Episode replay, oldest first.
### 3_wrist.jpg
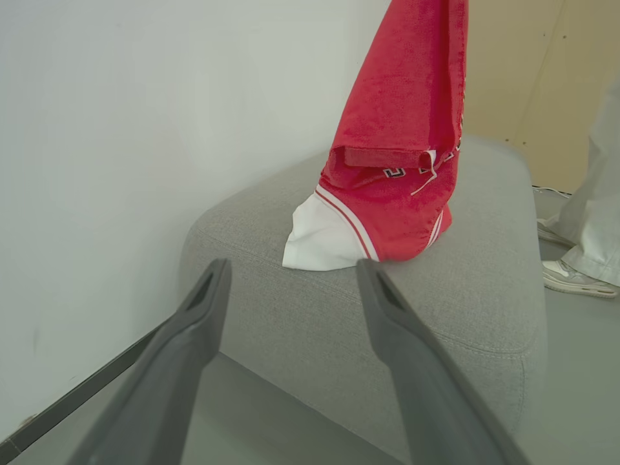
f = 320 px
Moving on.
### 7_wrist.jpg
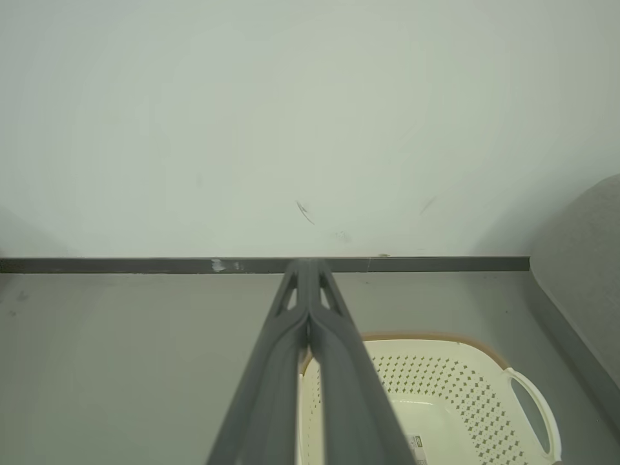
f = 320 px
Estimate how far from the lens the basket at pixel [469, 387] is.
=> Measured from the camera, the basket at pixel [469, 387] is 17.9 inches away.
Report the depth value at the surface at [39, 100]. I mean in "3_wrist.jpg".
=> The surface at [39, 100] has a depth from the camera of 13.8 inches.
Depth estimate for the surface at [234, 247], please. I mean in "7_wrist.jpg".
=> The surface at [234, 247] is at a depth of 27.7 inches.
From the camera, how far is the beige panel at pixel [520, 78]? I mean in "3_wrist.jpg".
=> The camera is separated from the beige panel at pixel [520, 78] by 54.6 inches.
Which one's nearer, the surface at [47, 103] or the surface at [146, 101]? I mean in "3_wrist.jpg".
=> Of the two, the surface at [47, 103] and the surface at [146, 101], the one nearest the camera is the surface at [47, 103].
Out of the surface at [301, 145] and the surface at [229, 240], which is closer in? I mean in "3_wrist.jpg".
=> Of the surface at [301, 145] and the surface at [229, 240], nearest the camera position is the surface at [229, 240].
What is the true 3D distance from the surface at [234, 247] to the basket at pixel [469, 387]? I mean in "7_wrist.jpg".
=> The real-world distance between the surface at [234, 247] and the basket at pixel [469, 387] is approximately 20.0 inches.
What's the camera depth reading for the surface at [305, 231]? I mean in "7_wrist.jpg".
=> The distance between the lens and the surface at [305, 231] is 26.8 inches.
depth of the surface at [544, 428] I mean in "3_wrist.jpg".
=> From where the picture was taken, the surface at [544, 428] is about 22.9 inches away.
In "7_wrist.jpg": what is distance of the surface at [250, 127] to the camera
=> As far as I can tell, the surface at [250, 127] is 21.0 inches from the camera.
